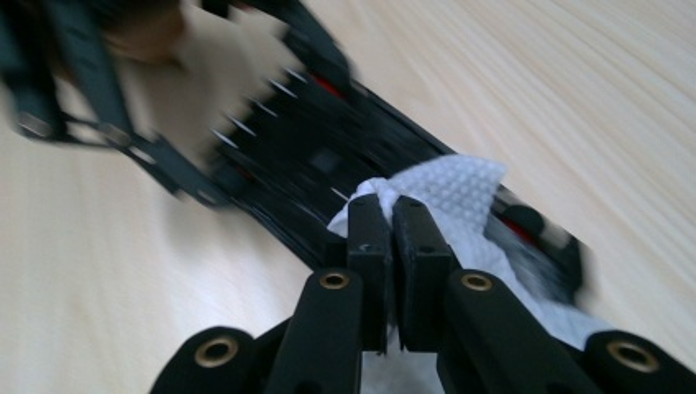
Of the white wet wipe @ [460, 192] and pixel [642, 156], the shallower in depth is the white wet wipe @ [460, 192].
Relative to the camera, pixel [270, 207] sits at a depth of 138 millimetres.
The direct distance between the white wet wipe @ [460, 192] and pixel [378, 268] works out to 40 millimetres.
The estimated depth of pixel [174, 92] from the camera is 206 millimetres.
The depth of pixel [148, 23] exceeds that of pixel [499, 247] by 60 millimetres.
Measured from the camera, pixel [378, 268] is 72 millimetres away.
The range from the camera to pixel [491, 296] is 62 millimetres.
